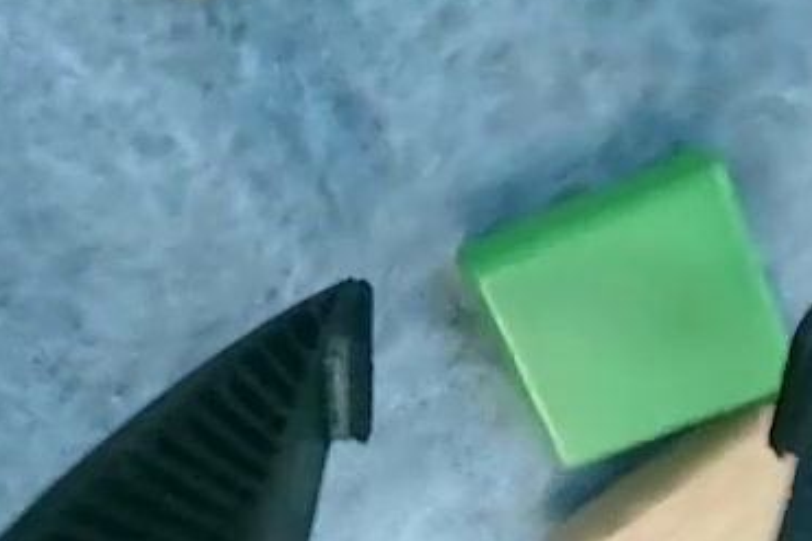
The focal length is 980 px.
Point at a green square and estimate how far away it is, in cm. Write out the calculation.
Pixel: (631, 305)
Edge pixels: (513, 362), (761, 261)
Span in pixels = sqrt((761 - 513)**2 + (362 - 261)**2) = 268 px
Actual span ~ 3.4 cm
Distance = focal length * actual span / span in pixels = 980 * 3.4 / 268 = 12.4 cm
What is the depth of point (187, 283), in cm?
13.5
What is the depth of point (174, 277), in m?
0.134
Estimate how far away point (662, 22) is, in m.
0.123
